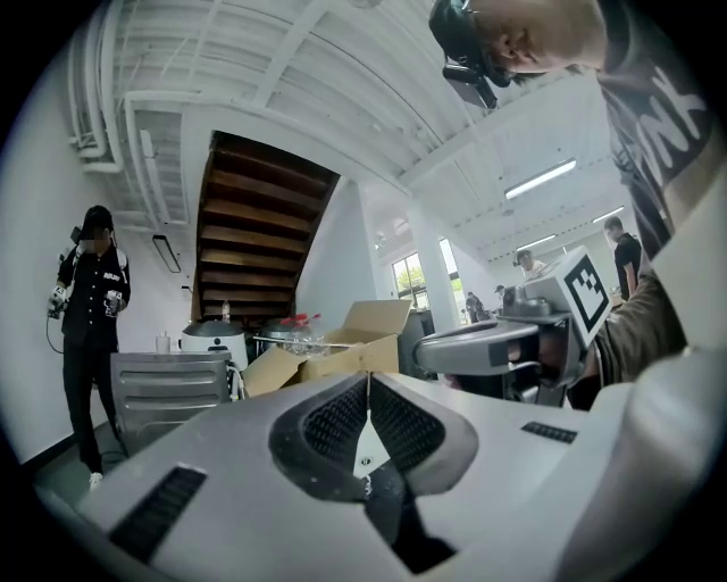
Operator: What distance is the dark staircase located at 256,226 from the camera at?
Robot: 1.70 meters
Operator: I want to know how far the spot at pixel 308,287 is from the camera.
Robot: 2.28 meters
Operator: How far is the spot at pixel 476,151 from me, looking through this camera?
Robot: 1.60 meters
Operator: Please tell me the depth of the spot at pixel 385,301 as seen from the camera.
Robot: 1.30 meters
Operator: Guess how far the spot at pixel 252,151 is from the lens.
Robot: 1.17 meters
